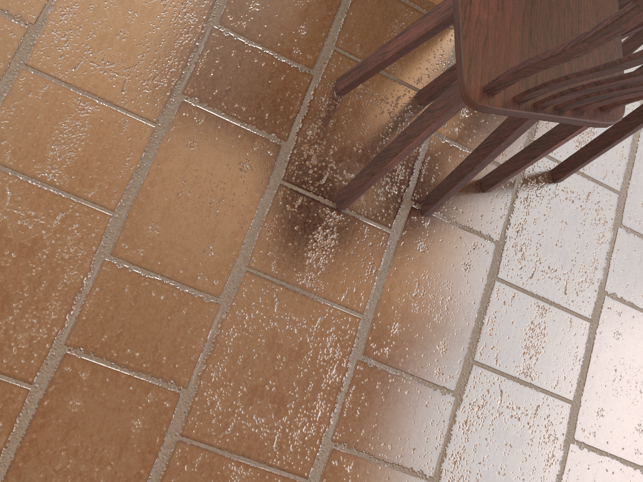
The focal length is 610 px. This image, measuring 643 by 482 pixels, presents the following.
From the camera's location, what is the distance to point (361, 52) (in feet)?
6.86

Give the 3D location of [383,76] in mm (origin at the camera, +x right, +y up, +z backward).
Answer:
(216, 569, -2102)

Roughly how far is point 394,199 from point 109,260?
0.92 m

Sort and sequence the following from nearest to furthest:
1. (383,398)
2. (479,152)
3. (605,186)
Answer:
(479,152) → (383,398) → (605,186)

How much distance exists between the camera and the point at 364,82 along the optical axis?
6.81 ft

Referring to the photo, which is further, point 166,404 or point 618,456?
point 618,456

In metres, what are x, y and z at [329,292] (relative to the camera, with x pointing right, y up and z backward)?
(0.02, -0.16, -1.91)

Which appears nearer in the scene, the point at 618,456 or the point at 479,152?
the point at 479,152

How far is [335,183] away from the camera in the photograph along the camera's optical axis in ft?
6.49

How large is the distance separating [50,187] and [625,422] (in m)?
2.06

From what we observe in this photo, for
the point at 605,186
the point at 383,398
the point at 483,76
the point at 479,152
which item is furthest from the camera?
the point at 605,186

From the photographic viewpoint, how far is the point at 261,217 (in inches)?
74.2

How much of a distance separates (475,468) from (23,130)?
1.72 meters

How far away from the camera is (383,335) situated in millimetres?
1939

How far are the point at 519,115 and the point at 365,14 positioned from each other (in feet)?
3.58

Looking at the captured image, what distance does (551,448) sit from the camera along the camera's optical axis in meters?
2.05

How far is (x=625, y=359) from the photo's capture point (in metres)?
2.20

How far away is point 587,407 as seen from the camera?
2117 millimetres

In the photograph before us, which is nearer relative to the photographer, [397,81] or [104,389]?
[104,389]

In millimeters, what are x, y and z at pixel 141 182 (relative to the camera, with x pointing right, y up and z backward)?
(-535, 174, -1796)

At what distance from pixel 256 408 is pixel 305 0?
1.35m

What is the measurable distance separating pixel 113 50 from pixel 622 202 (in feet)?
6.21

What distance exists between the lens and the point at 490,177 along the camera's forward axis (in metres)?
2.10
